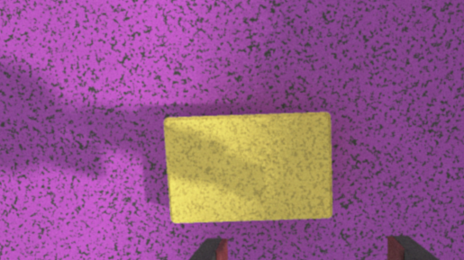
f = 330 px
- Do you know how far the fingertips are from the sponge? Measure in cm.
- Measured from the fingertips, the sponge is 8.2 cm away.
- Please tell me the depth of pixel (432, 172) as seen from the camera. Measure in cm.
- In camera coordinates, pixel (432, 172) has a depth of 24.0 cm.
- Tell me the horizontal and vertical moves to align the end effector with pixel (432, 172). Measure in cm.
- To face pixel (432, 172) head-on, the hand should translate 9.7 cm right and 2.4 cm up.
